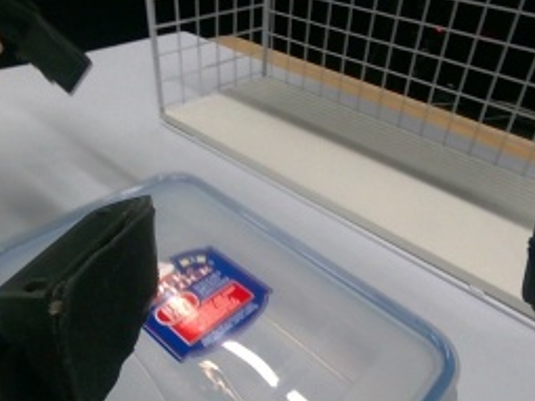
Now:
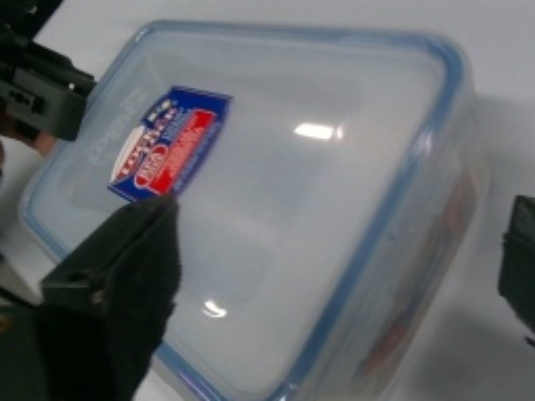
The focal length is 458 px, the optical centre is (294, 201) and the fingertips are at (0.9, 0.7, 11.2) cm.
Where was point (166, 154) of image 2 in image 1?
[197, 306]
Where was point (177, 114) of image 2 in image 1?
[212, 274]
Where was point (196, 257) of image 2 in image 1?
out of view
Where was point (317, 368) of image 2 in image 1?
out of view
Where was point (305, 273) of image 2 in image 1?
out of view
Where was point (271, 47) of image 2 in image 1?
[304, 266]
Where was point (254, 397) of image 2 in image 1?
out of view
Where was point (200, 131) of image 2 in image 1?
[236, 302]
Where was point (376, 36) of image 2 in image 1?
[391, 306]
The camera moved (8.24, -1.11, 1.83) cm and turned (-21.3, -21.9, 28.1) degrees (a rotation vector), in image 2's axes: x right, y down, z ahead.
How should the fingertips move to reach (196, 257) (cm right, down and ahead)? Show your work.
In image 1: out of view, so can't triangulate
Estimated depth ≈ 14.3 cm
Right of the camera = (x - centre x) · depth / focal length = (196 - 294) · 14.3 / 458 = -3.1 cm
Down from the camera = (y - centre y) · depth / focal length = (257 - 201) · 14.3 / 458 = 1.7 cm
Offset = (right, down, depth) - fingertips = (-3.1, 1.7, 14.3) - (0.9, 0.7, 11.2) = (-4.0, 1.0, 3.1) cm
Between the fingers? no
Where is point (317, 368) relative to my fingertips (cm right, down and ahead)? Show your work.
In image 1: out of view, so can't triangulate
Estimated depth ≈ 11.2 cm
Right of the camera = (x - centre x) · depth / focal length = (317 - 294) · 11.2 / 458 = 0.6 cm
Down from the camera = (y - centre y) · depth / focal length = (368 - 201) · 11.2 / 458 = 4.1 cm
Offset = (right, down, depth) - fingertips = (0.6, 4.1, 11.2) - (0.9, 0.7, 11.2) = (-0.3, 3.4, 0.0) cm
Between the fingers? no
